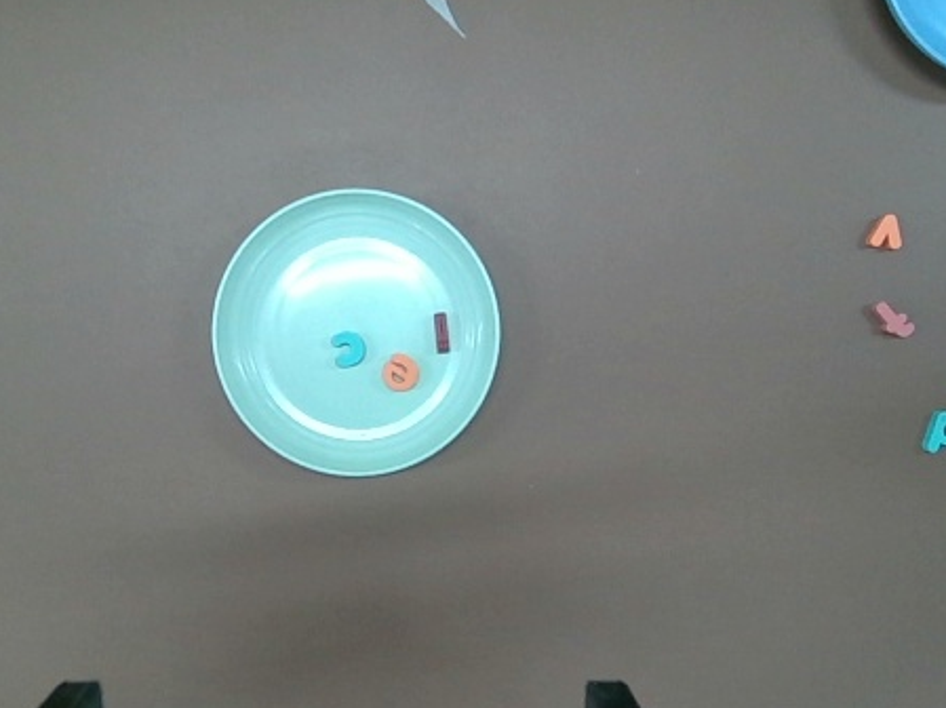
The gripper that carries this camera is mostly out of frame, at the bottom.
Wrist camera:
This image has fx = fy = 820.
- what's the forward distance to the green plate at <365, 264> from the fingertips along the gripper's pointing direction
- About 16.6 inches along the axis.
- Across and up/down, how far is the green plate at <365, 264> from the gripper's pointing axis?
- Move 0.5 inches to the left and 4.5 inches up.
